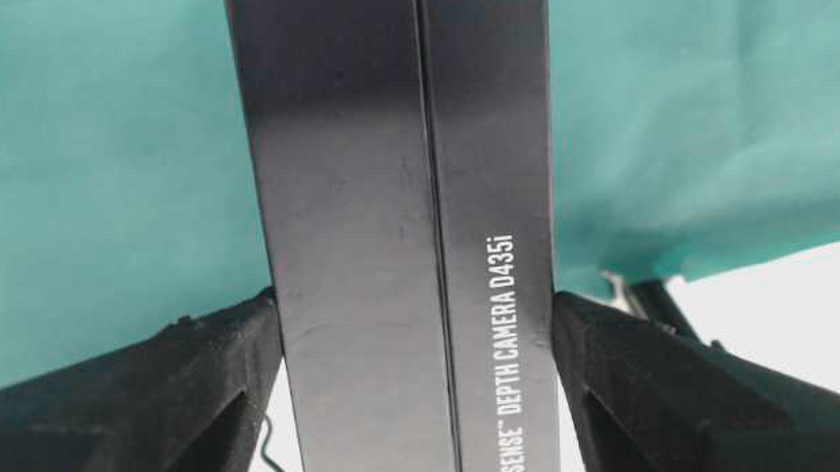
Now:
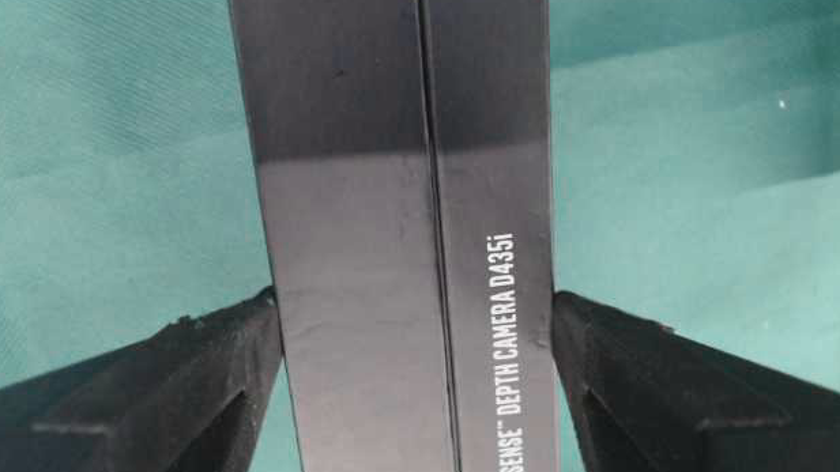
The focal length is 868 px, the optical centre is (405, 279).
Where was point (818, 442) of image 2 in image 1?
on the gripper
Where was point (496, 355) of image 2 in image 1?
moved
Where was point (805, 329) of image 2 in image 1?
[700, 51]
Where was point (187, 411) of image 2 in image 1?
on the gripper
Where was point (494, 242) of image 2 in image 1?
moved
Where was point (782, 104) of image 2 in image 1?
out of view
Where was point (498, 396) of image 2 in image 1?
moved
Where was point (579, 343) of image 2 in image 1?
on the gripper
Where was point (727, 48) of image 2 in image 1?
out of view
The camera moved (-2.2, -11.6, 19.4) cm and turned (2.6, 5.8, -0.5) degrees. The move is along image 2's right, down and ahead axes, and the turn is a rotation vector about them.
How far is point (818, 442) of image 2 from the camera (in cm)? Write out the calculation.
Same point in image 1: it moves with the camera, so can't triangulate
Depth by eye: about 9.0 cm
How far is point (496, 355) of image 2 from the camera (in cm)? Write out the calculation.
Same point in image 1: it moved, so can't triangulate
Depth by eye: about 16.0 cm
